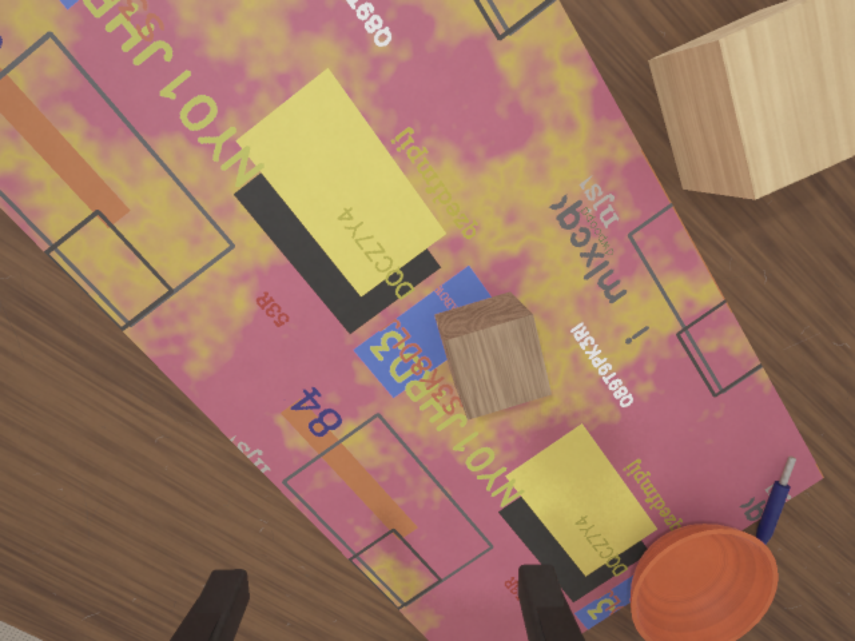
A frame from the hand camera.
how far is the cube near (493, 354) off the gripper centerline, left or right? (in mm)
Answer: 42 mm right
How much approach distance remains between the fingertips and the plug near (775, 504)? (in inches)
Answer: About 6.5 in
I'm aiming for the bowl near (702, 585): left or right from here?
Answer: Right
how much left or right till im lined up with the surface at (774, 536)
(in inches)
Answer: 9.0 in right
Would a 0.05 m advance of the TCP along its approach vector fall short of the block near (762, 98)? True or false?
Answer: True
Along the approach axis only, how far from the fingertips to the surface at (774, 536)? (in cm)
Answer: About 17.8 cm
